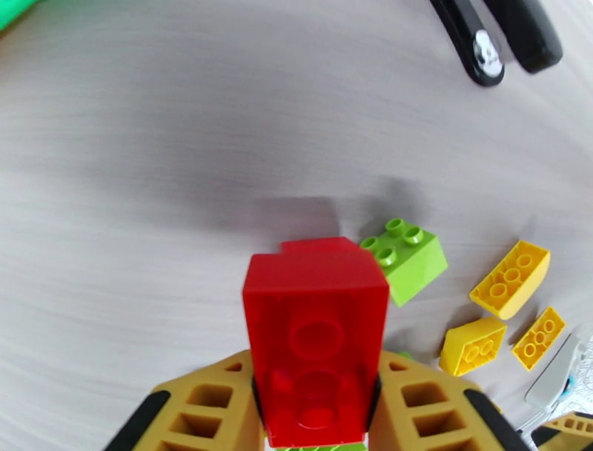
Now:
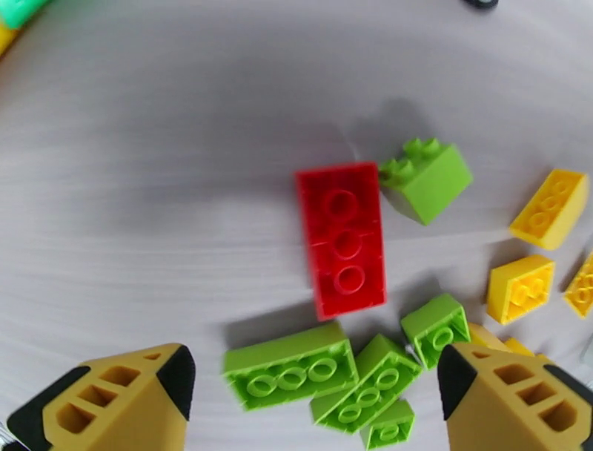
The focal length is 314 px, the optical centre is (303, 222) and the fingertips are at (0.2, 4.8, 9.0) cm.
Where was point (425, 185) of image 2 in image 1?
[405, 273]
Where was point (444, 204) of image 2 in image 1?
[418, 288]
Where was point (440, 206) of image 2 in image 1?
[415, 290]
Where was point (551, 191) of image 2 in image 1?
[513, 263]
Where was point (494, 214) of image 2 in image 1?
[457, 283]
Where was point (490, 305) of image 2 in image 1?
[442, 359]
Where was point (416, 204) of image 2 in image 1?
[394, 291]
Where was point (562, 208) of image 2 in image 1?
[523, 283]
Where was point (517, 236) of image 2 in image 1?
[476, 302]
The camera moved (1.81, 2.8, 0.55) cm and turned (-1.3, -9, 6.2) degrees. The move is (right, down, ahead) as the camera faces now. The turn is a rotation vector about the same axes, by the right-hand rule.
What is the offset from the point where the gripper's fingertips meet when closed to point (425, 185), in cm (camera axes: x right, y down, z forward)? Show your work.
In image 1: (405, 273)
Lens distortion: too large to triangulate
Depth by eye ≈ 11.6 cm
Right of the camera ≈ 4.8 cm
Down from the camera ≈ -1.5 cm
Offset = (right, down, depth) - fingertips = (4.8, -1.5, 11.6) - (0.2, 4.8, 9.0) = (4.6, -6.3, 2.6) cm
Between the fingers? no
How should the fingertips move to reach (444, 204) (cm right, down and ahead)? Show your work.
In image 1: (418, 288)
Lens distortion: too large to triangulate
Depth by eye ≈ 11.9 cm
Right of the camera ≈ 5.8 cm
Down from the camera ≈ -0.8 cm
Offset = (right, down, depth) - fingertips = (5.8, -0.8, 11.9) - (0.2, 4.8, 9.0) = (5.6, -5.6, 2.9) cm
Between the fingers? no
